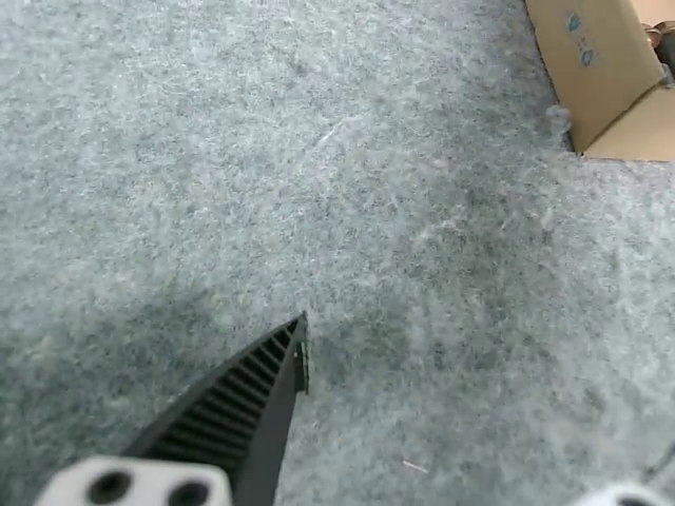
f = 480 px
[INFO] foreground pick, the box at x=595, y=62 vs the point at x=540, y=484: the point at x=540, y=484
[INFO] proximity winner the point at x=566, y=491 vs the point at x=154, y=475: the point at x=154, y=475
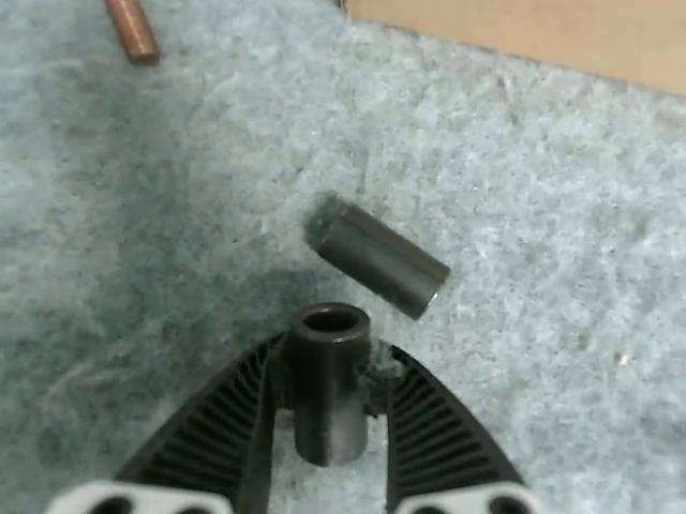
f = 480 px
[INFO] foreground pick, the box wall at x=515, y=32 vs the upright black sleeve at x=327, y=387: the upright black sleeve
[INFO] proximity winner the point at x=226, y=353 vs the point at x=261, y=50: the point at x=226, y=353
